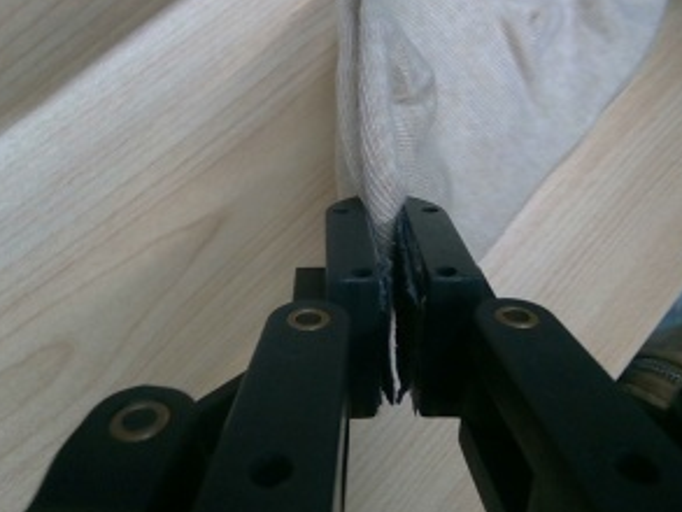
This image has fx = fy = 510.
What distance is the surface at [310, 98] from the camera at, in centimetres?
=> I'd estimate 14 centimetres.
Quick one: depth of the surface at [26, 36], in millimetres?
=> Maybe 124 millimetres.
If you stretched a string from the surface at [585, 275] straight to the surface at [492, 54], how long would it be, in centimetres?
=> I get 8 centimetres.
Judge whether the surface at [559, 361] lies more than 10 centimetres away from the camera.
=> no
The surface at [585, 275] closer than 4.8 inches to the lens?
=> no
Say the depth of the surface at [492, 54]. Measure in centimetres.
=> It's 16 centimetres away.
